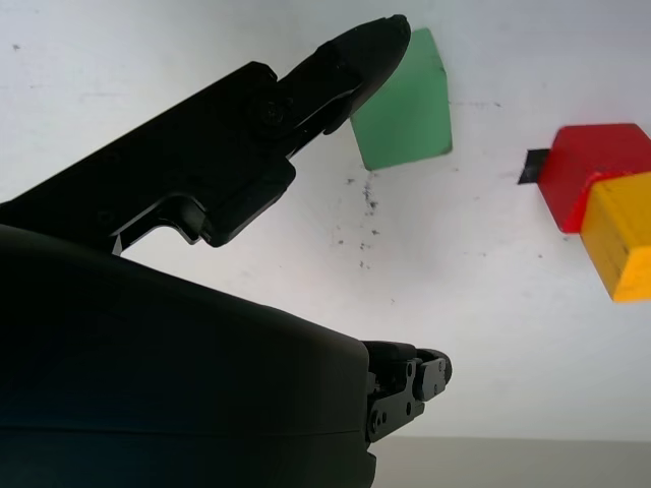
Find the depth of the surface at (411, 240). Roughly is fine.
33 cm.
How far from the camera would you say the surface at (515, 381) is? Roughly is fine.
52 cm.
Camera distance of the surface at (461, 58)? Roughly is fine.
22 cm.
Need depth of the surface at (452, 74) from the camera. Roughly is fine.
22 cm.
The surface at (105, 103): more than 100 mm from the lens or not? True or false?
True.
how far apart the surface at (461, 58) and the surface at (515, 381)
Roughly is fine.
44 cm.
